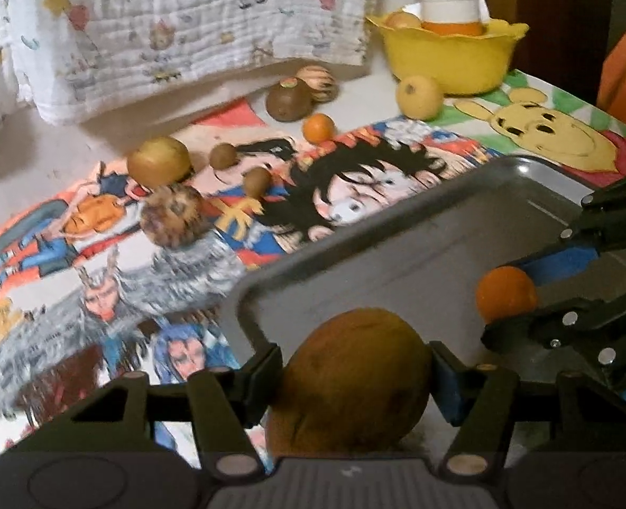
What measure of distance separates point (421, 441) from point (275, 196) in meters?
0.241

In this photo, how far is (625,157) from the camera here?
337mm

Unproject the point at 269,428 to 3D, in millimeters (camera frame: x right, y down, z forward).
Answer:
(-17, 62, 131)

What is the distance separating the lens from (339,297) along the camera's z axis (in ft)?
0.810

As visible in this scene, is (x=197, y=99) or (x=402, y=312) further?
(x=197, y=99)

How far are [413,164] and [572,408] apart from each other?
0.314m

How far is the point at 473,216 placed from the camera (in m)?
0.286

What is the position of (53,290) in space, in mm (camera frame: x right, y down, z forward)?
(-219, 30, 276)

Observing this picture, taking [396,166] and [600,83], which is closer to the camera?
[396,166]

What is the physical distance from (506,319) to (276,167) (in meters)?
0.278

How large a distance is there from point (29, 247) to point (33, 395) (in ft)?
0.634

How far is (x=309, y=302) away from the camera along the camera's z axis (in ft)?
0.812

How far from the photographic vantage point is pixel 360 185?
33.4 centimetres

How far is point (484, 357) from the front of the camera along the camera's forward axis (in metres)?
0.199

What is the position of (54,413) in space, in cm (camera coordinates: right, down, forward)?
(-16.1, 9.5, 18.7)

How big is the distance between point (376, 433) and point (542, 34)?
0.708m

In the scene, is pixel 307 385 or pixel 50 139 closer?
pixel 307 385

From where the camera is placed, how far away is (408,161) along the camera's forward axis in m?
0.364

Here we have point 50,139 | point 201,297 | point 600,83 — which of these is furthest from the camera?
point 600,83

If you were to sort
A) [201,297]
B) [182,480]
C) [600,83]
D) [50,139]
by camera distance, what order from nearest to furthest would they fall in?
[182,480] < [201,297] < [50,139] < [600,83]

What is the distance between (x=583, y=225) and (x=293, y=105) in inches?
14.15

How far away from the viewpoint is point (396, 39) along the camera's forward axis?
434 mm

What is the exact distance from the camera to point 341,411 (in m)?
0.119
